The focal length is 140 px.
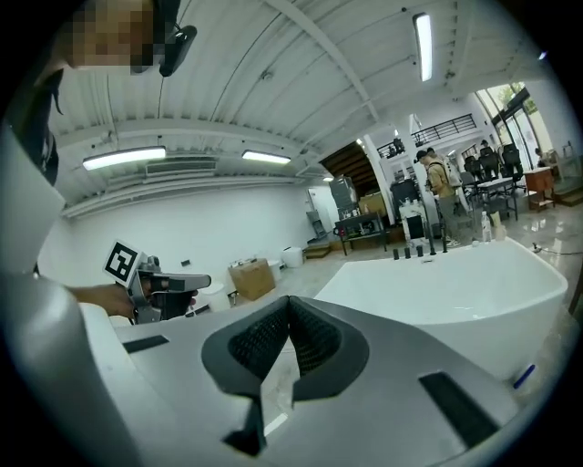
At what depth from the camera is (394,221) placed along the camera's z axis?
9.459ft

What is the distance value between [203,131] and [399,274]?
2.65 meters

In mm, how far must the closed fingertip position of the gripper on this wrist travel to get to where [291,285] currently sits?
2714

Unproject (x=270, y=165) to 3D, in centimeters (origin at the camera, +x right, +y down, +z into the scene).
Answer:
(-59.8, -177.8, 354.4)

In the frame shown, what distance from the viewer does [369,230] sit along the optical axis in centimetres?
322.5

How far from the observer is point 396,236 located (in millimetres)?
2681

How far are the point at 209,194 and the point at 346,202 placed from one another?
11.435 feet

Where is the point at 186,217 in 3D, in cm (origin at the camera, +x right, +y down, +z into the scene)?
(-225.5, -27.8, 252.1)

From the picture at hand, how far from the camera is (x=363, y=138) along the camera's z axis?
10.218 feet

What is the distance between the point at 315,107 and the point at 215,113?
5.295 feet

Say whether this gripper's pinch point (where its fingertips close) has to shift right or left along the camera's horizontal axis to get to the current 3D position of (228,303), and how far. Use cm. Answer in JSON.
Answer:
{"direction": "left", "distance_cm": 114.3}

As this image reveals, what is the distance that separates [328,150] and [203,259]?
4012mm

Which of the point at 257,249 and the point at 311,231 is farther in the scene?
the point at 311,231

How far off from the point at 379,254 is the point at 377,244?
0.60m

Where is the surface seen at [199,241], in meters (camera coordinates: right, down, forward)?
(-1.991, 0.230, 2.630)

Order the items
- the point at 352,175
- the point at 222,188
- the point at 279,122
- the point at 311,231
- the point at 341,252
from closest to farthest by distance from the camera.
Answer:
1. the point at 279,122
2. the point at 222,188
3. the point at 341,252
4. the point at 352,175
5. the point at 311,231

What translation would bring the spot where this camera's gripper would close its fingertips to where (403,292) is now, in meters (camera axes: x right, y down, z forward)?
(0.641, 0.300, 0.517)

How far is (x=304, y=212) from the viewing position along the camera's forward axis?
500.5 cm

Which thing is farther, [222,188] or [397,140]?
[397,140]

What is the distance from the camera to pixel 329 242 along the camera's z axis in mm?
4034

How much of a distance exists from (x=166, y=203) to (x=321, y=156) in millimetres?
3907

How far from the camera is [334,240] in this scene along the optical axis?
400.4 cm

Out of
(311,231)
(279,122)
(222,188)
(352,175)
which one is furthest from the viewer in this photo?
(311,231)

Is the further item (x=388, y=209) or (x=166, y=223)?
(x=388, y=209)

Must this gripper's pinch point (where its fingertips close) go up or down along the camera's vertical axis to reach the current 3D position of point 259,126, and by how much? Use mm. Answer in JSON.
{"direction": "up", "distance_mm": 1857}

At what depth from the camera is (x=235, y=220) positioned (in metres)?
3.27

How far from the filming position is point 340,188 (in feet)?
11.80
